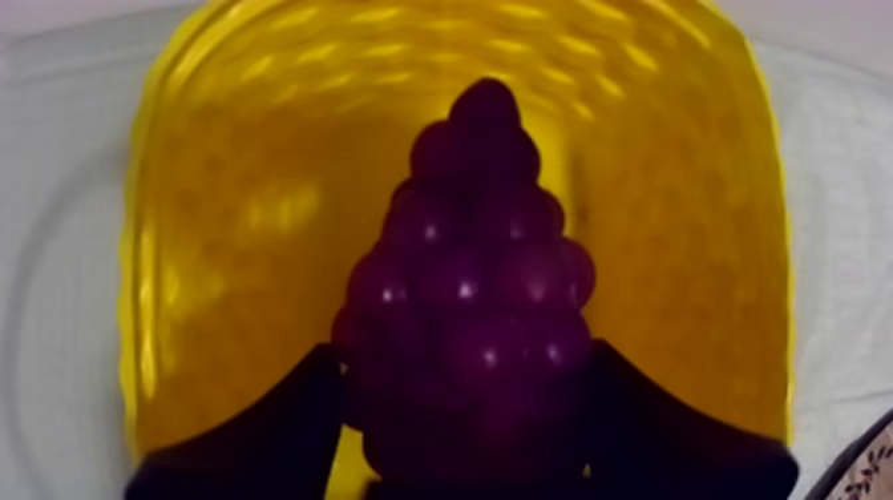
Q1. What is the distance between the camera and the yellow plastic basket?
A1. ~20.2 centimeters.

